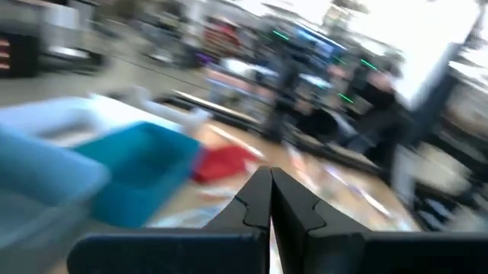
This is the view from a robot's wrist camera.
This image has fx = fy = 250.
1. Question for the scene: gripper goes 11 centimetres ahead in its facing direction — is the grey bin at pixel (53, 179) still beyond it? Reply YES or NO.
YES
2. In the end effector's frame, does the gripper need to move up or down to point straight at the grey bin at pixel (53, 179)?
Down
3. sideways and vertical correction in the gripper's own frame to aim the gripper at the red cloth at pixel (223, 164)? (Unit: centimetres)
Left: 5.9 centimetres, down: 17.0 centimetres
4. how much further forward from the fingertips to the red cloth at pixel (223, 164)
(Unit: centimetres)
37.0 centimetres
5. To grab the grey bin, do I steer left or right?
Left
